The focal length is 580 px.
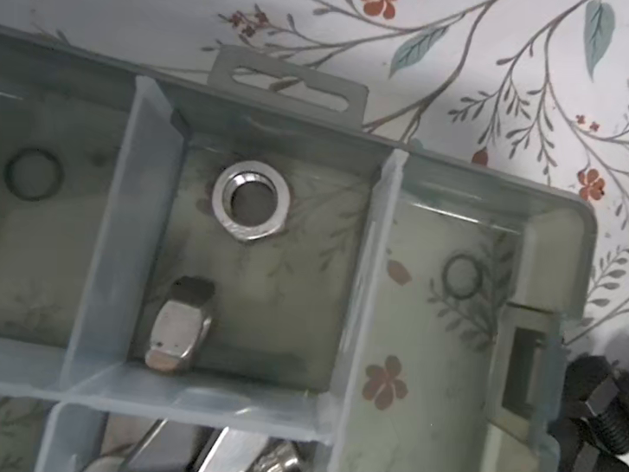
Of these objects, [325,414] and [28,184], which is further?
[28,184]

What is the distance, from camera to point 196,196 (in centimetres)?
21.2

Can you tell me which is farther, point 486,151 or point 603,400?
point 486,151

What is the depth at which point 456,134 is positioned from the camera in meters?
0.217

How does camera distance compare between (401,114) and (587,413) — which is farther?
(401,114)

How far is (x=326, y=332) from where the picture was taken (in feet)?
0.687

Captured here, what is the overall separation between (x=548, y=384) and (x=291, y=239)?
9.8 centimetres

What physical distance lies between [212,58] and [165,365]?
97mm

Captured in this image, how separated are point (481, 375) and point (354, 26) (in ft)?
0.427

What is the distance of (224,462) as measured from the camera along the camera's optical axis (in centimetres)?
17.9

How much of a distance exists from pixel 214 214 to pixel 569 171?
5.28 inches

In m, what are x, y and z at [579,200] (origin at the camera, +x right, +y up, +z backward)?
(0.079, 0.010, -0.160)

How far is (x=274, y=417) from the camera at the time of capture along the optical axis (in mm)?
161

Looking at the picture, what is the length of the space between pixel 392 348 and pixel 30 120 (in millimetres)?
134

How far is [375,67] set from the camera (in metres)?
0.217

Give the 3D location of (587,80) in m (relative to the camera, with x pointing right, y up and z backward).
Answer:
(0.112, 0.060, -0.218)

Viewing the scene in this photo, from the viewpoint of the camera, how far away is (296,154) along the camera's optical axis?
0.197m

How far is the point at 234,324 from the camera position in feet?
0.689

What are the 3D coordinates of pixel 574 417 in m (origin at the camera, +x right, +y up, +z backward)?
(0.094, -0.062, -0.196)

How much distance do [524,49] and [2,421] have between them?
0.692ft

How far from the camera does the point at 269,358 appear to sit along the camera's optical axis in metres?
0.209
